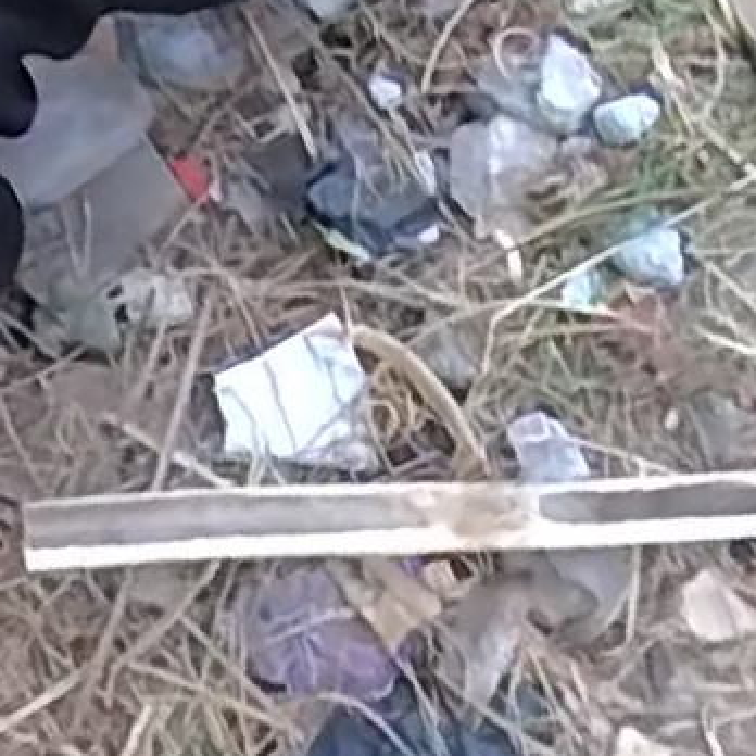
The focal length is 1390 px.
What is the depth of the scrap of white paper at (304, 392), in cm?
47.4
